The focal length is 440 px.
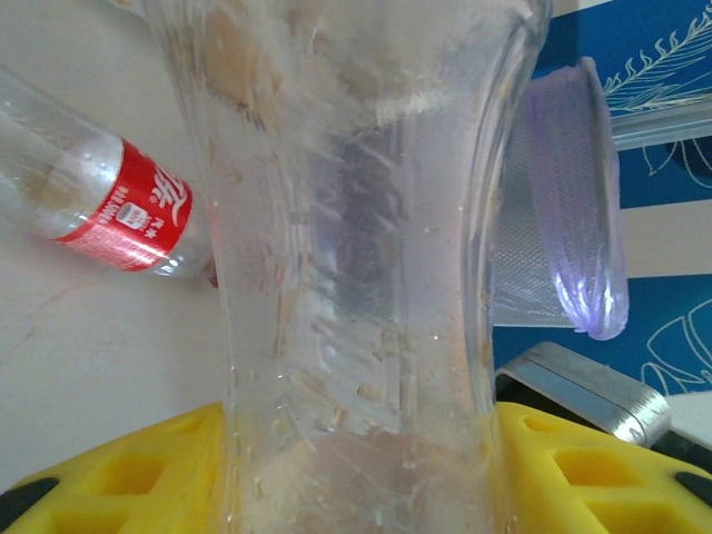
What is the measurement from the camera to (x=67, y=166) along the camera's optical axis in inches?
7.39

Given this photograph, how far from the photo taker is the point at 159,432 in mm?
79

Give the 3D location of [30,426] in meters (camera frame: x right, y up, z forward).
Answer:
(-0.161, -0.079, 0.214)

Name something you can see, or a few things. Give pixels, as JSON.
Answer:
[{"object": "clear bottle", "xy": [356, 278]}]

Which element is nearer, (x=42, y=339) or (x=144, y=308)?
(x=42, y=339)

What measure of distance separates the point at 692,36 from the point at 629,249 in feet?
0.960

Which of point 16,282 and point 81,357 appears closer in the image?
point 16,282

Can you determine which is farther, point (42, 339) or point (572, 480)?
point (42, 339)

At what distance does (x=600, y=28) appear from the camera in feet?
1.644

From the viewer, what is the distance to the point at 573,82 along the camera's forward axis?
13.45 inches

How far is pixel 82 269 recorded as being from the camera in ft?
0.802

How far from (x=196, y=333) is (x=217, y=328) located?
22 mm

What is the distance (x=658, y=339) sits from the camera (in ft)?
2.062

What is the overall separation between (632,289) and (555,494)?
0.707 metres

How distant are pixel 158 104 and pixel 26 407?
8.04 inches

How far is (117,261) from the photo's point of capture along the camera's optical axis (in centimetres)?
22.6

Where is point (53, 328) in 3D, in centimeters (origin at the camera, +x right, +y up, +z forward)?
(-15.9, -3.3, 22.8)

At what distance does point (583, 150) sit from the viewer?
31.7 centimetres
